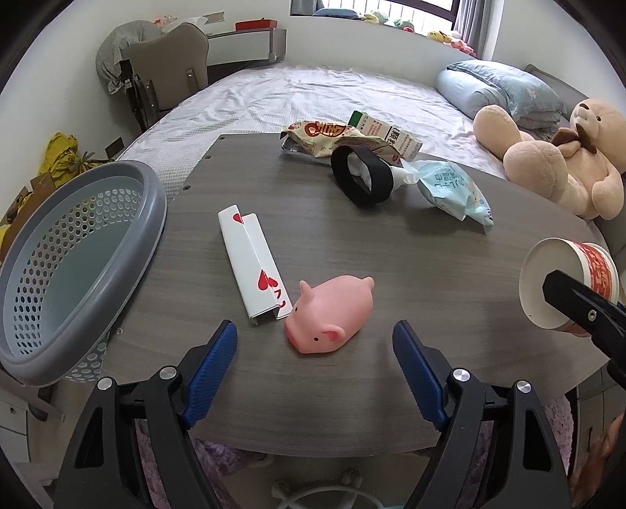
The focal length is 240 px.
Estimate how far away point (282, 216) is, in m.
0.18
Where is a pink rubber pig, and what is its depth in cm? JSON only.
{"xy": [331, 311], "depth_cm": 11.1}
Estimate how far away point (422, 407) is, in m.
0.07
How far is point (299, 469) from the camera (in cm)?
48.2
